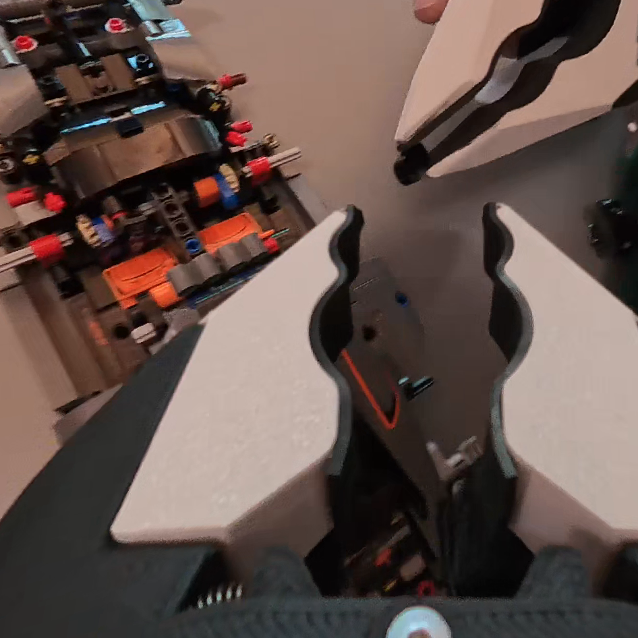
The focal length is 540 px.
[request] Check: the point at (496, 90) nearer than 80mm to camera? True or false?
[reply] False.
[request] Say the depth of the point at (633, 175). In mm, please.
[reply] Approximately 279mm.
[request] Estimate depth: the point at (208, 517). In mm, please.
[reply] Approximately 70mm.
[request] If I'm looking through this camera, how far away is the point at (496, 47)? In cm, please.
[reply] Approximately 13.4cm.
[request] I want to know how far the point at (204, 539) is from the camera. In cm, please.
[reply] Approximately 6.8cm.
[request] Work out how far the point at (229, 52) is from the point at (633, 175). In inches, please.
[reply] Approximately 9.1in.
